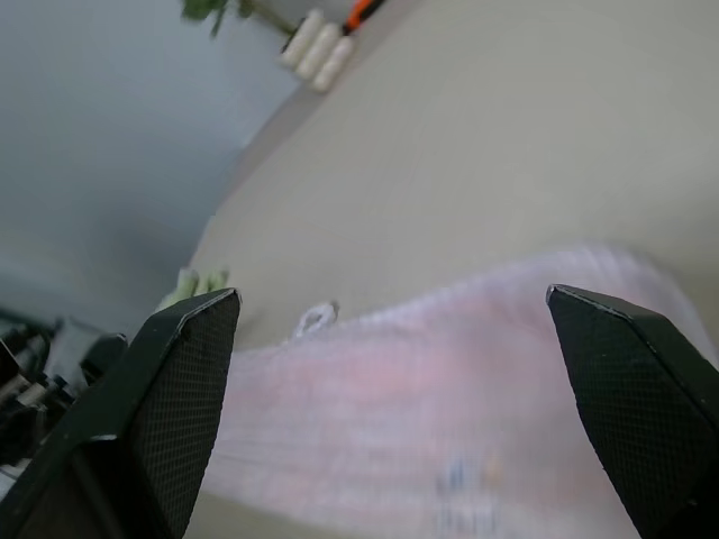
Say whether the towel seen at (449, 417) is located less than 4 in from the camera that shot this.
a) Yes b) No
b
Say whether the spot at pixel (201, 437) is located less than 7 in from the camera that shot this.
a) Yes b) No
a
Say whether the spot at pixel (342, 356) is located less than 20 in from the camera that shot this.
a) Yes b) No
a
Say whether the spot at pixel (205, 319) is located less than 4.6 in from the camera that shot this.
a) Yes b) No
a
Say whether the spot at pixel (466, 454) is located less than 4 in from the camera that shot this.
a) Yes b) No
b
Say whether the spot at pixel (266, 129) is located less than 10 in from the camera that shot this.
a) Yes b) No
b
